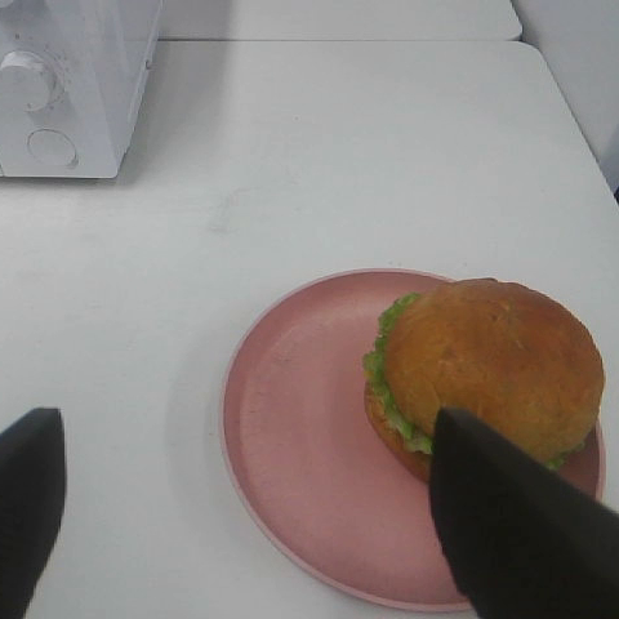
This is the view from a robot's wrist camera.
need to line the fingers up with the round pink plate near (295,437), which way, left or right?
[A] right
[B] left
A
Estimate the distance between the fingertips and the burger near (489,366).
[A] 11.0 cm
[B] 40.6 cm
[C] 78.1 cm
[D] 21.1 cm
D
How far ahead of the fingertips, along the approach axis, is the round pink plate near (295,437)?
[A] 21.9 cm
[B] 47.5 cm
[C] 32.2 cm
A
